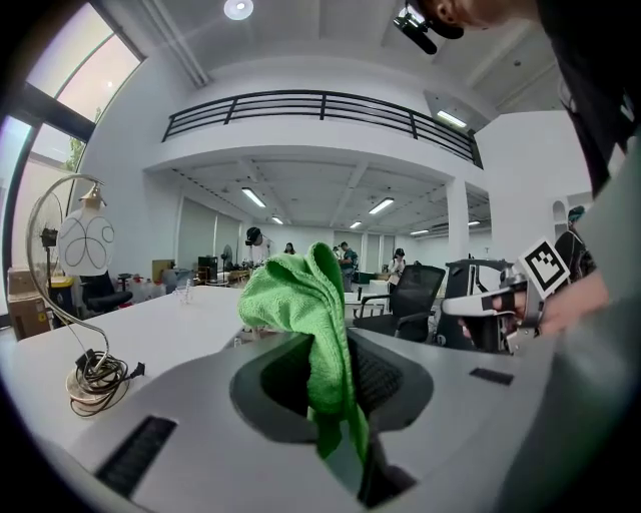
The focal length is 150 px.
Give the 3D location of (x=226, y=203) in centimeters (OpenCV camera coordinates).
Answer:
(-324.3, -174.7, 447.9)

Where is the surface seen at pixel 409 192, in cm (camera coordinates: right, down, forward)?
(211.8, -153.7, 326.4)

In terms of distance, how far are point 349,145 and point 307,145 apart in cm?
52.6

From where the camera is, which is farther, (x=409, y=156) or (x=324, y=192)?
(x=324, y=192)

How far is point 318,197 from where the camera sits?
4065 millimetres

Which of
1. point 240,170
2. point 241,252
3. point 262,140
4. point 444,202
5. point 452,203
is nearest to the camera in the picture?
point 262,140

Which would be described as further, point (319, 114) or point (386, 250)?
point (386, 250)

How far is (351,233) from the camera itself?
21.804 feet

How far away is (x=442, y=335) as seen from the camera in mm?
1473

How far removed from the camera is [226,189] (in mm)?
2797

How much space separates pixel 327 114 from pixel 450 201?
2.41 meters

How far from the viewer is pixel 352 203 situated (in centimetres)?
445.2

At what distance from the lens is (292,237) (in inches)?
245.70

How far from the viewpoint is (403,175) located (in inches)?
100.80

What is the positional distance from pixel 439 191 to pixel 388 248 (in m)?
3.67

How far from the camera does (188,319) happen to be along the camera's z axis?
1.535 ft

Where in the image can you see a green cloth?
[300,296]

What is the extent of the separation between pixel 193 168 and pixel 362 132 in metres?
3.27
